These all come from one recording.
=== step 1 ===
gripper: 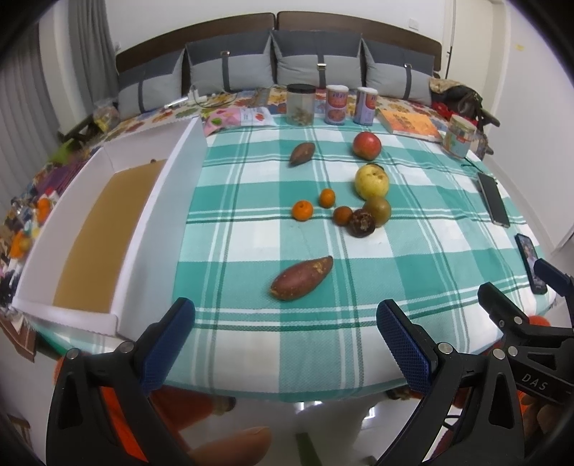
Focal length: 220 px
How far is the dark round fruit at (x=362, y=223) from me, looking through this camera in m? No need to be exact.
Around 0.31 metres
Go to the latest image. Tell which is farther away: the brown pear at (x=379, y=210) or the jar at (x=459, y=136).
The jar
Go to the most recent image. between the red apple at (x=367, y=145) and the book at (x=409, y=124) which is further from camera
The book
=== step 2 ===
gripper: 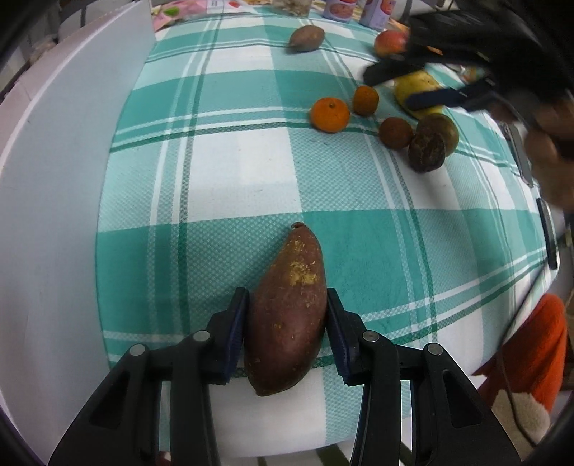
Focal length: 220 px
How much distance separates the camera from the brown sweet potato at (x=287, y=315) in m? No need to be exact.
Around 0.09 metres
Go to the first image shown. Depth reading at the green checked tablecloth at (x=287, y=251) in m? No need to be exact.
Around 0.31 metres
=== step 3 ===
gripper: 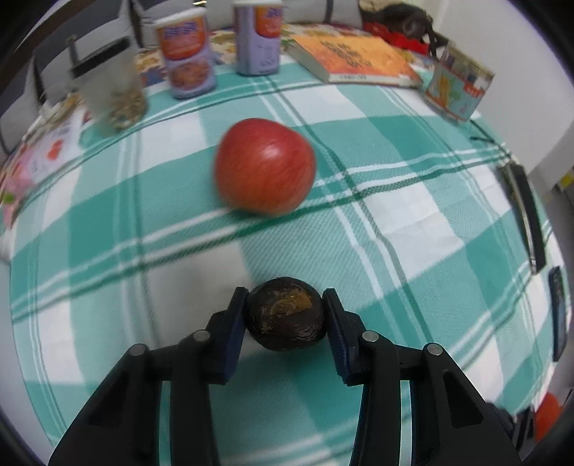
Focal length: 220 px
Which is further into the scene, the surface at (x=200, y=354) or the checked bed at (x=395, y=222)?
The checked bed at (x=395, y=222)
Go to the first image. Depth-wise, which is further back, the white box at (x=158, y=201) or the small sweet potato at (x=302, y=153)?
The small sweet potato
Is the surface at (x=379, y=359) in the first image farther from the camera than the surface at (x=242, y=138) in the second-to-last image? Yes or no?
Yes
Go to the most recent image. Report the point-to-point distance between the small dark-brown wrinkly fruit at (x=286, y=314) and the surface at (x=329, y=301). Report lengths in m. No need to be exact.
Around 0.02 metres
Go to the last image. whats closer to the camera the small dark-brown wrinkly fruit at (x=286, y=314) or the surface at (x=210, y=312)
The small dark-brown wrinkly fruit at (x=286, y=314)
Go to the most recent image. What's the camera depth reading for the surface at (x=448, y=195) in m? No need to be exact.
Around 0.18 metres
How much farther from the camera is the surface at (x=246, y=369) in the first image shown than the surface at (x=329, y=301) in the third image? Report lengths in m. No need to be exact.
0.11 metres
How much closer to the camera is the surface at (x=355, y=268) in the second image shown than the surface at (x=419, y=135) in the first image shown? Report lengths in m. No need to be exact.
0.41 metres
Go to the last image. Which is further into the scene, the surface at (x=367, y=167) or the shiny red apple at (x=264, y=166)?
The surface at (x=367, y=167)
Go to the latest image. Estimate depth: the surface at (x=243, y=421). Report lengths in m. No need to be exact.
Around 0.10 metres
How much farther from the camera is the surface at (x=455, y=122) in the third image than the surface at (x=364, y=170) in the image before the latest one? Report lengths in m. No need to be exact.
0.08 metres
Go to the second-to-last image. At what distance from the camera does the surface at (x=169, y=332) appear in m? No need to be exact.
Around 0.11 metres
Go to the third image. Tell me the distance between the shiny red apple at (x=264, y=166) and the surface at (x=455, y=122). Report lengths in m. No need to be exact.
Around 0.34 metres
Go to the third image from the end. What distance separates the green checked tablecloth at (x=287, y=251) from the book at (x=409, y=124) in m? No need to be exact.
Around 0.62 metres
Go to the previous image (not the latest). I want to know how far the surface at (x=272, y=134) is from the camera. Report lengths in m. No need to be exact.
Around 0.16 metres
